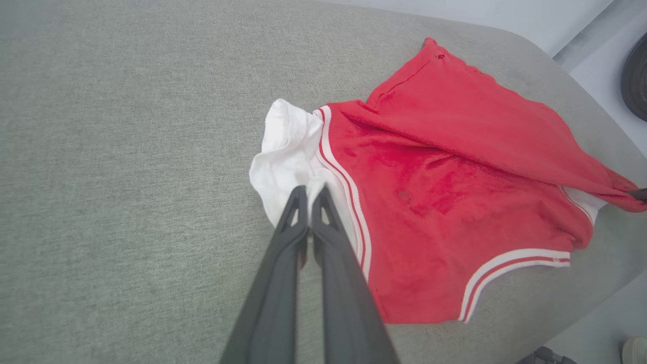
Question: is pixel <331, 65> behind pixel <270, 324> depth-wise
A: No
B: Yes
Answer: B: Yes

Question: Verify: pixel <487, 23> has smaller depth from the camera than pixel <553, 109>.
A: Yes
B: No
Answer: B: No

Question: Tell me which of pixel <511, 27> and pixel <258, 138> sits nearer to the lens.
A: pixel <511, 27>
B: pixel <258, 138>
Answer: B: pixel <258, 138>

Question: What's the camera depth reading for pixel <557, 206>?
A: 56.1 cm
B: 122.3 cm
C: 11.8 cm
D: 25.7 cm
Answer: D: 25.7 cm

Question: How much distance lies between pixel <511, 27> and pixel <258, 138>, point to point?
A: 99.5 cm
B: 46.5 cm
C: 213.1 cm
Answer: A: 99.5 cm

